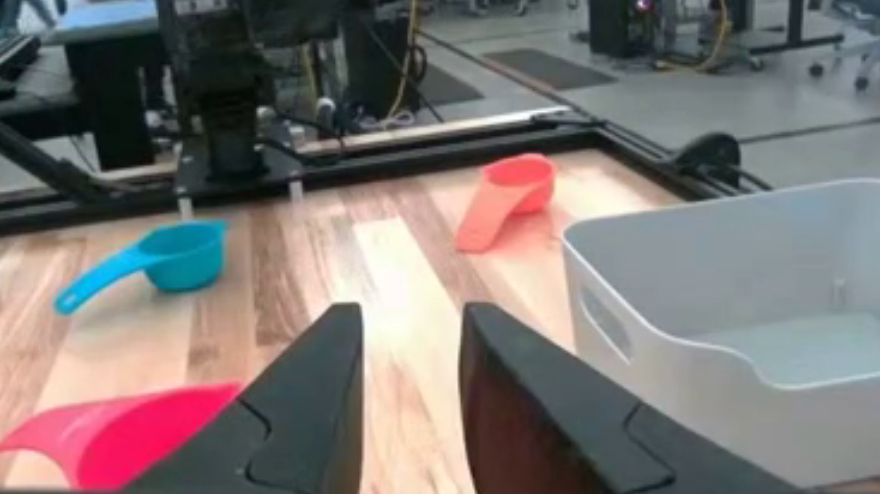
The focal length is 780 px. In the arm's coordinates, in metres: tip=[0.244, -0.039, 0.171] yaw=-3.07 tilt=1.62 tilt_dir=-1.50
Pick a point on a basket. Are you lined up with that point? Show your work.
Basket: pixel (845, 322)
Where the gripper would land if it went straight down: below the picture
Gap right in the picture: about 0.258 m
Gap up in the picture: about 0.299 m
Picture right, in the arm's axes = (cos(yaw), sin(yaw)) = (cos(-3.07), sin(-3.07)) = (-0.997, -0.072)
Picture up, in the arm's axes = (-sin(yaw), cos(yaw)) = (0.072, -0.997)
Move = gap right * picture right + gap up * picture up = 0.258 * (-0.997, -0.072) + 0.299 * (0.072, -0.997) = (-0.236, -0.317) m
Target = tip + move = (0.244, -0.039) + (-0.236, -0.317) = (0.008, -0.356) m
Distance to move = sqrt((-0.236)^2 + (-0.317)^2) = 0.395 m
Lined up (within 0.02 m)? 0.395 >= 0.02, so no
